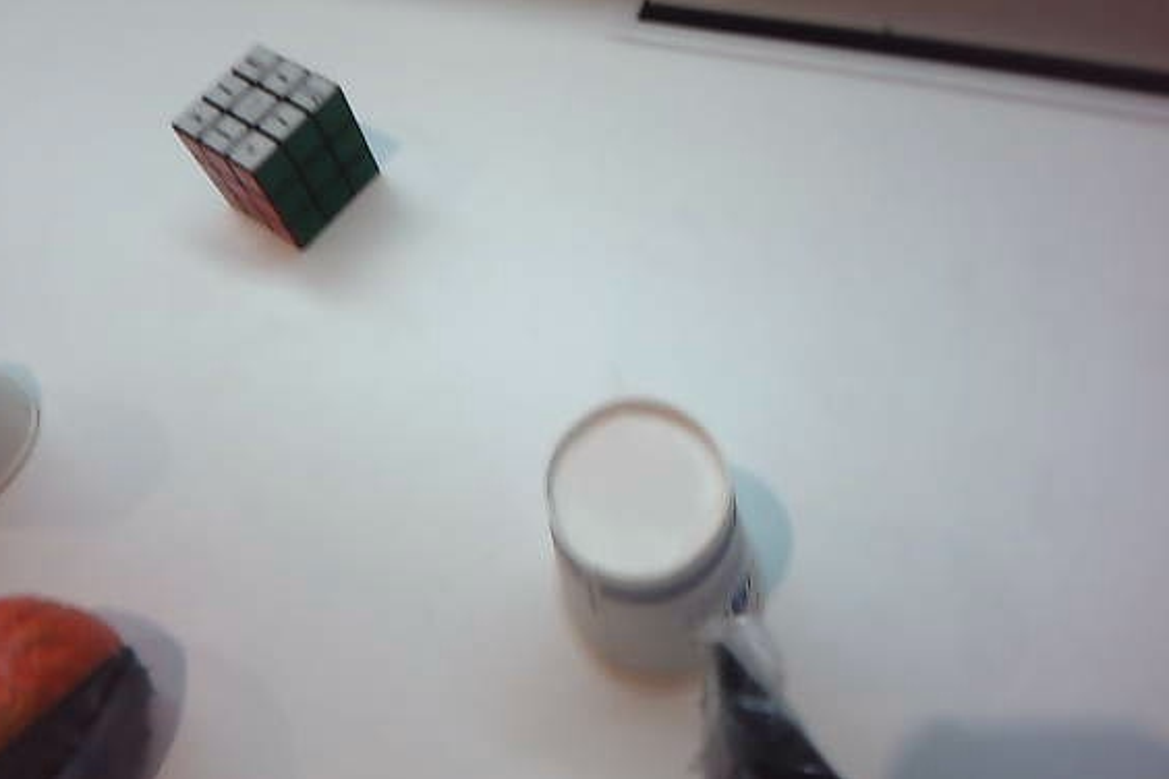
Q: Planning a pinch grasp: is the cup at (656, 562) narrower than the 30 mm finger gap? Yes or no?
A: no
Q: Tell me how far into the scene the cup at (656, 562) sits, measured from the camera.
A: It's 10.5 in away.
